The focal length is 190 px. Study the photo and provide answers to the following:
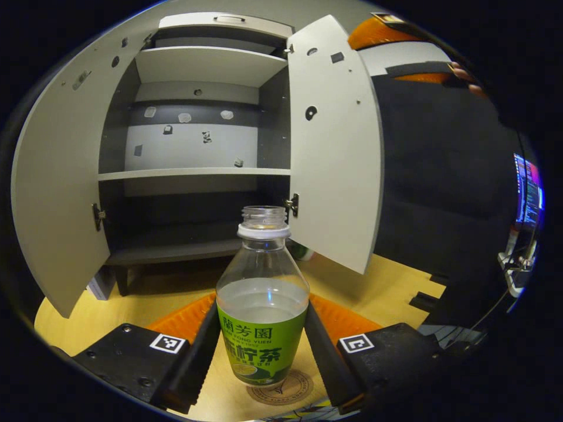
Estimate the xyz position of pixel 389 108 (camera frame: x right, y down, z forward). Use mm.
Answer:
(683, -710, 845)

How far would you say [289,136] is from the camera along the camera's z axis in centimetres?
47.1

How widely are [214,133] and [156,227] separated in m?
0.421

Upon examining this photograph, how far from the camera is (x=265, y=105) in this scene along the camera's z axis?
591mm

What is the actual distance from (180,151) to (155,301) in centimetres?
53.4

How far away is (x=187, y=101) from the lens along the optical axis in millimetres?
506

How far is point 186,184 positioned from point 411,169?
1.129 metres

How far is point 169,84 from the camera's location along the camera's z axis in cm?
44.7

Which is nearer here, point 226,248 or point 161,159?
point 226,248

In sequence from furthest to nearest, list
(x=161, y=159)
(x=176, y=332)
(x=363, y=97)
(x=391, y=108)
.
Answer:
1. (x=391, y=108)
2. (x=161, y=159)
3. (x=363, y=97)
4. (x=176, y=332)

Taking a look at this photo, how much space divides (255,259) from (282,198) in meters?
0.420

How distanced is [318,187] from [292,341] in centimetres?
33.0

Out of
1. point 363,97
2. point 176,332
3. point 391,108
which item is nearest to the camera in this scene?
point 176,332

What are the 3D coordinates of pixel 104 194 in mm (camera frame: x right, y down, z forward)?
(-374, -42, 265)

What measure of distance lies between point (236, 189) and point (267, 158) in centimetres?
16.7

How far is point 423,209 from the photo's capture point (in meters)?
0.896

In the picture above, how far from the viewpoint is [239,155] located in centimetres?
65.5

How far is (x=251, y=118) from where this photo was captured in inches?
25.32

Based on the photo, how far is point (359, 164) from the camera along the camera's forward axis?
0.285m

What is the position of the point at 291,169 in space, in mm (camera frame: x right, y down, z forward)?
(26, -119, 461)

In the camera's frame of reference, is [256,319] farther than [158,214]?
No

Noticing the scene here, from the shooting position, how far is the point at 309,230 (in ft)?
1.371
